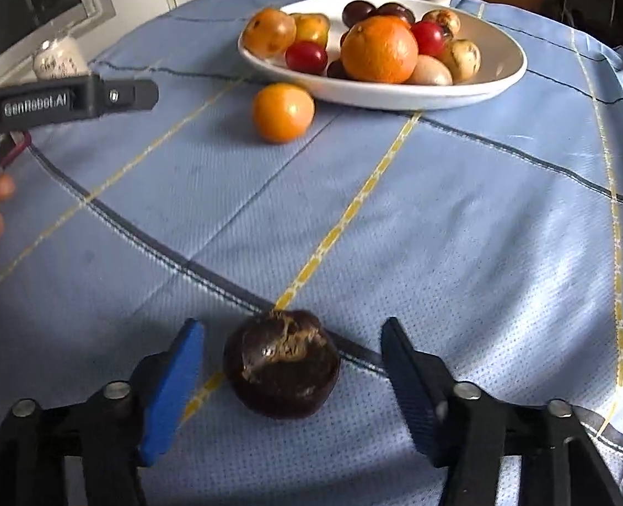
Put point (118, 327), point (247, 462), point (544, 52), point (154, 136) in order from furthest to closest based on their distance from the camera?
1. point (544, 52)
2. point (154, 136)
3. point (118, 327)
4. point (247, 462)

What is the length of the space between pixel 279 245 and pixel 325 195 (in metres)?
0.039

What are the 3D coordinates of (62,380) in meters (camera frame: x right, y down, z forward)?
(-0.121, 0.065, 0.126)

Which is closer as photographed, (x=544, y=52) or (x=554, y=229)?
(x=554, y=229)

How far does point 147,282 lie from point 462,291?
0.153 metres

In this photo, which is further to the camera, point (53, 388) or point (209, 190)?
point (209, 190)

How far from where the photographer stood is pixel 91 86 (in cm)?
10.1

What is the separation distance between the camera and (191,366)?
0.325 feet

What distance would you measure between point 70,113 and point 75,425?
115mm

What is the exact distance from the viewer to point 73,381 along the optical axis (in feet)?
0.412

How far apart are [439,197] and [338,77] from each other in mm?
113

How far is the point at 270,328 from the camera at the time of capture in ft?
0.384

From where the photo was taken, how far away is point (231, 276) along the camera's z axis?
0.158m

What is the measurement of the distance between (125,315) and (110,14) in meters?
1.502

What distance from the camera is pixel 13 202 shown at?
0.218 metres

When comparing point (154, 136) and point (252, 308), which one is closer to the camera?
point (252, 308)

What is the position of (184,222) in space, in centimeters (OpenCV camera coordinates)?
(-7.1, -1.7, 18.1)

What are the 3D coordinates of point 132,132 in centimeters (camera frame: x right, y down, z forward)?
(-15.3, -10.3, 24.8)

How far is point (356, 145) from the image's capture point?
0.674 feet

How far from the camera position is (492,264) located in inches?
5.86

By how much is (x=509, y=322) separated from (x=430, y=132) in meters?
0.136

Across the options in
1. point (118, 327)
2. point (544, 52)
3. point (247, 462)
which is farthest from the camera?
point (544, 52)

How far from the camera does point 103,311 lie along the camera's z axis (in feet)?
0.490
